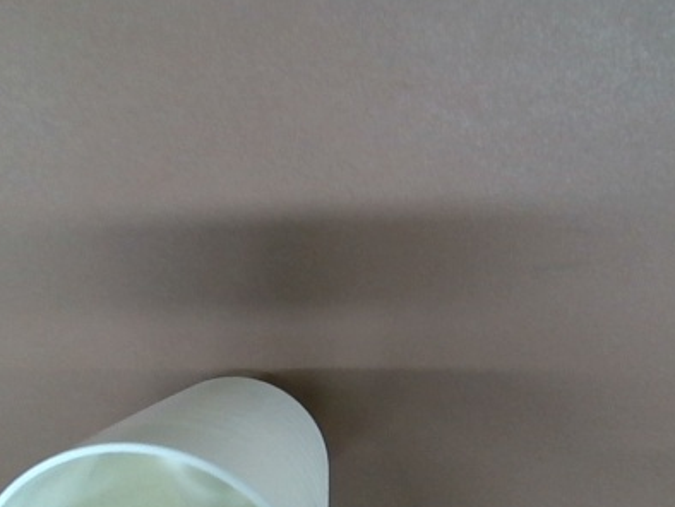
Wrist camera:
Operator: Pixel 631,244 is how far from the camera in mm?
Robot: 190 millimeters
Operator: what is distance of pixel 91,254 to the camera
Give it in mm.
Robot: 221 millimeters
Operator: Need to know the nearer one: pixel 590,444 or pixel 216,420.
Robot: Pixel 216,420
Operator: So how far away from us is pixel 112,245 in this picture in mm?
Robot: 219 millimeters
